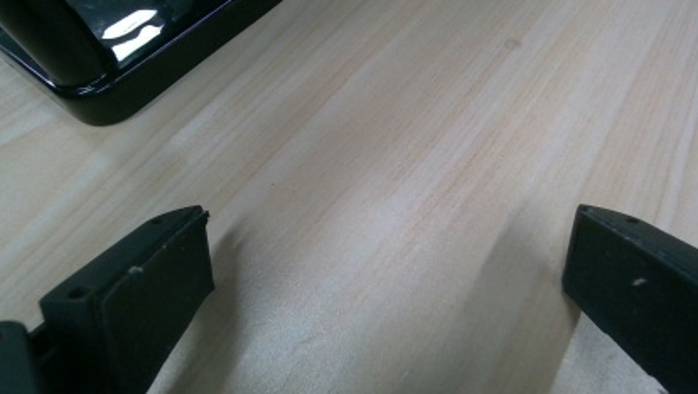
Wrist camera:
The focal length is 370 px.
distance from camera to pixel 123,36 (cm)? 11.7 cm.
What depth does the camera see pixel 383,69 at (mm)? 131 mm.
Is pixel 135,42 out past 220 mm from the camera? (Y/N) N.
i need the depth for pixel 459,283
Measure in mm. 98 mm.
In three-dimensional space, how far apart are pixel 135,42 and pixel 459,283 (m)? 0.123 m.
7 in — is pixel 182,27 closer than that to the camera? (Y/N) Y.
